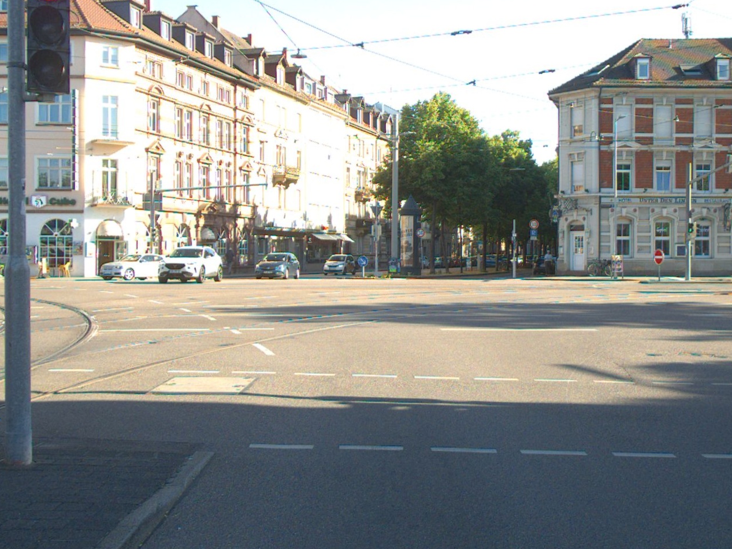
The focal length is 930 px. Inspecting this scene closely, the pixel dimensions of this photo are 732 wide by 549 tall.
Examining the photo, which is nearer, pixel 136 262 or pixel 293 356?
pixel 293 356

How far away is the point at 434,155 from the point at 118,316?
50381 mm

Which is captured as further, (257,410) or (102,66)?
(102,66)

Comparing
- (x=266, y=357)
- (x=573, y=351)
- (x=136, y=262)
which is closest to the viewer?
(x=266, y=357)

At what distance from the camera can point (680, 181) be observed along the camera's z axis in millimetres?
57092

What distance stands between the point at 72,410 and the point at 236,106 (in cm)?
6719

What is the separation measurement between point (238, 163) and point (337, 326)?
58.4 m

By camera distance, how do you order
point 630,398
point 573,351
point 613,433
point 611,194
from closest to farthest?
point 613,433 → point 630,398 → point 573,351 → point 611,194

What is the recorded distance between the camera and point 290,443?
7247 mm

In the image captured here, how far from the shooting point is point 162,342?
14.3 m

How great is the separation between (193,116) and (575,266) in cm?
2885

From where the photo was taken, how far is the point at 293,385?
9888 mm

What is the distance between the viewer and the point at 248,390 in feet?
31.3

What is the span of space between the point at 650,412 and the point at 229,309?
14.2 meters

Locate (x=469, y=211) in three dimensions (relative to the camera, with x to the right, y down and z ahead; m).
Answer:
(8.85, -5.17, 79.38)

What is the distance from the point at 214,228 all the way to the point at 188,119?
8.08 m

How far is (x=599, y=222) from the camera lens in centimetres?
5720

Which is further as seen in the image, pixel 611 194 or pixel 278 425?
pixel 611 194

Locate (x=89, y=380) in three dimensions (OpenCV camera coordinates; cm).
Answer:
(-294, 107, 1010)

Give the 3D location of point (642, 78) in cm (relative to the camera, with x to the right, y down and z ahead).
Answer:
(1725, -1163, 5724)

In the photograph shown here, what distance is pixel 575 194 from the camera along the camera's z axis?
2285 inches

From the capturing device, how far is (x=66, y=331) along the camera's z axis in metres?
16.1

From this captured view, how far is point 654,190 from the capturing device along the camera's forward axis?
57.0 m
